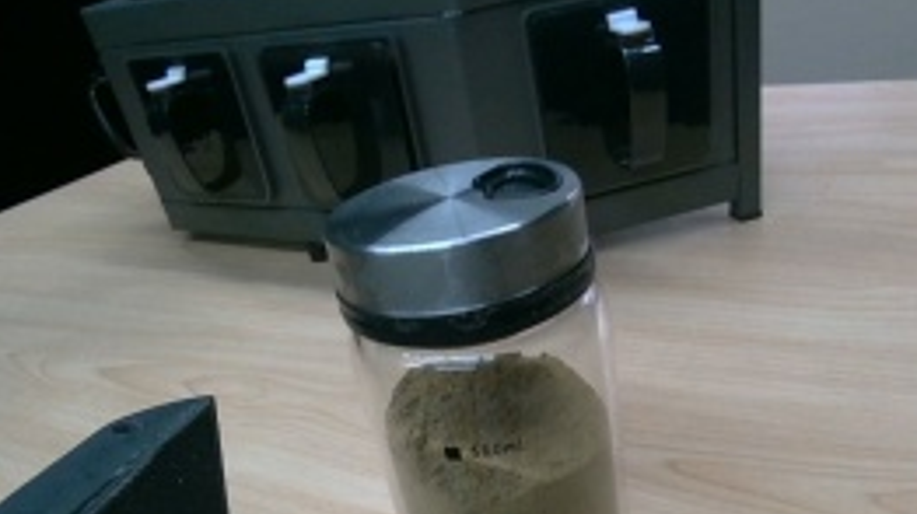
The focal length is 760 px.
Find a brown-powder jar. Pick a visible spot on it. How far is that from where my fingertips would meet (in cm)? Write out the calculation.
Where the fingertips would meet: at (573, 418), depth ≈ 11.2 cm
Brown-powder jar: at (502, 403), depth ≈ 15.2 cm
Forward = object depth - fingertip depth = 15.2 - 11.2 = 4.0 cm
Right of the fingertips ≈ -1.1 cm
Down from the fingertips ≈ -0.1 cm
Total distance = sqrt(forward^2 + right^2 + down^2) = sqrt(4.0^2 + (-1.1)^2 + (-0.1)^2) = 4.1 cm
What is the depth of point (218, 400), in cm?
31.6
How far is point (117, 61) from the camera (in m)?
0.416
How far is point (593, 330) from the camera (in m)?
0.160
